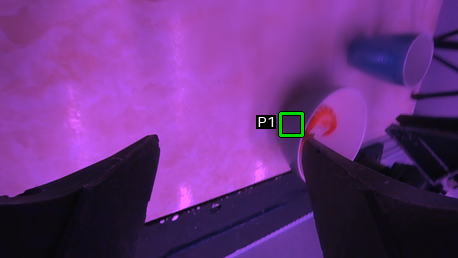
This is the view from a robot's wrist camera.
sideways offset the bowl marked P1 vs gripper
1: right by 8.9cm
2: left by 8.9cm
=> 1
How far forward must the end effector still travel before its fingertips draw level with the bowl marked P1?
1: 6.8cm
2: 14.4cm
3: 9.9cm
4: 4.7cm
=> 2
